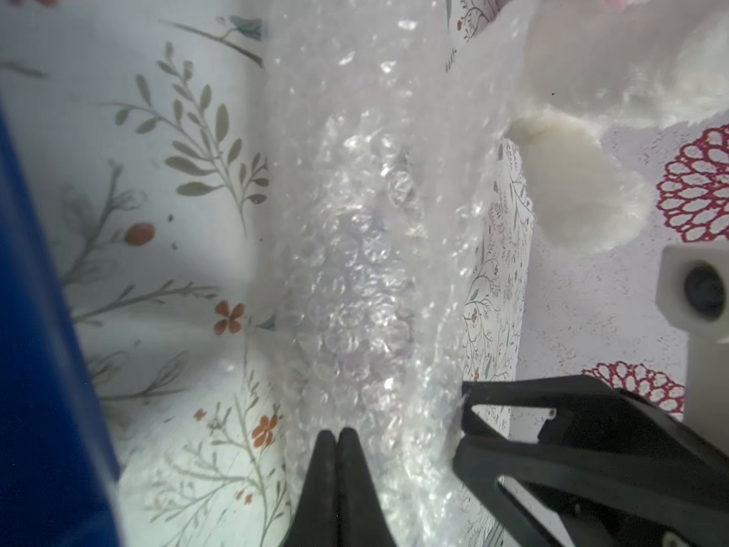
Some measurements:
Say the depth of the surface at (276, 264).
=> Approx. 11.0 cm.
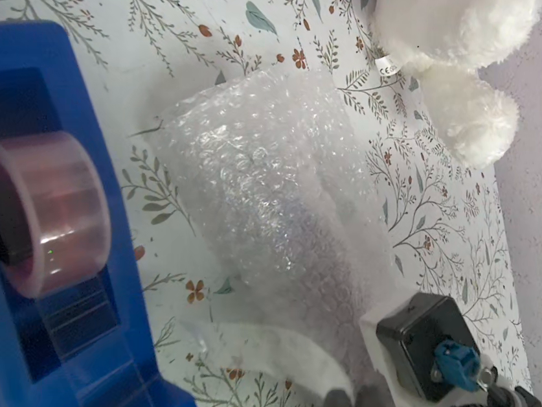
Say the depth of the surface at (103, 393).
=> Approx. 16.6 cm.
